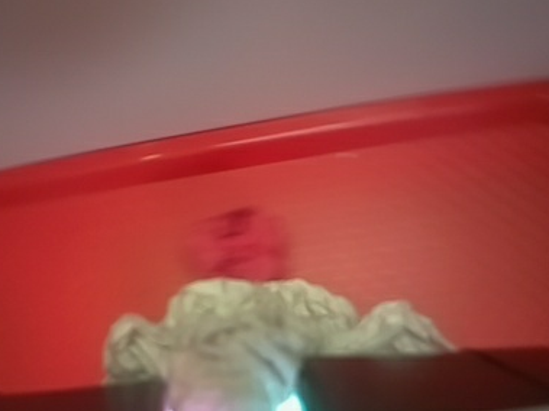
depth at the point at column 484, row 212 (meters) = 0.25
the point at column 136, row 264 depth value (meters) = 0.25
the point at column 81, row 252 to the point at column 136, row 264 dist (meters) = 0.03
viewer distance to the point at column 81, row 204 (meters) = 0.26
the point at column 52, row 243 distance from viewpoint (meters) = 0.25
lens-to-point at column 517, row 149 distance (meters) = 0.26
